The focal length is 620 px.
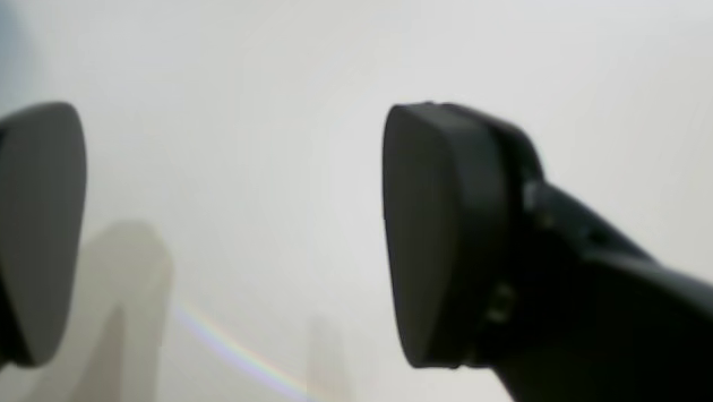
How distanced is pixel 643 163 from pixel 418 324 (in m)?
0.18

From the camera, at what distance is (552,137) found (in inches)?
9.24

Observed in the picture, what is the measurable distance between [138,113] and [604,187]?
0.544 ft

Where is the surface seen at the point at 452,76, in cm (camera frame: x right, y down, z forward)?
(3.3, -4.4, 22.7)

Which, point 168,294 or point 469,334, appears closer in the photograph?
point 469,334

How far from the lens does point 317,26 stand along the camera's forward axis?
215 mm

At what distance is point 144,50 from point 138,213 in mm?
55

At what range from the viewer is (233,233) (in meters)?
0.20

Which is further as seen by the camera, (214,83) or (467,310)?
(214,83)

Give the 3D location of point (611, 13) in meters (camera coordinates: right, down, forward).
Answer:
(0.094, -0.071, 0.250)

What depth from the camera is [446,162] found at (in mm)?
86

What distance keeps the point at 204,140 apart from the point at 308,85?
0.04 meters

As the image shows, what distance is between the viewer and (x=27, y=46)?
186 mm

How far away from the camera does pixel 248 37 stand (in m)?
0.21

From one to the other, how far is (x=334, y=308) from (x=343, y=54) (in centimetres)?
8.7

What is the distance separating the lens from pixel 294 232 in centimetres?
20.3

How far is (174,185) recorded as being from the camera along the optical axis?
193mm

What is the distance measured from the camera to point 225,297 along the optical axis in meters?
0.19

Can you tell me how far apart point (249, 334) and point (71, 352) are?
55mm

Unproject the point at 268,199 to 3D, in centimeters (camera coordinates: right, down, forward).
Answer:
(-2.9, 0.0, 20.1)
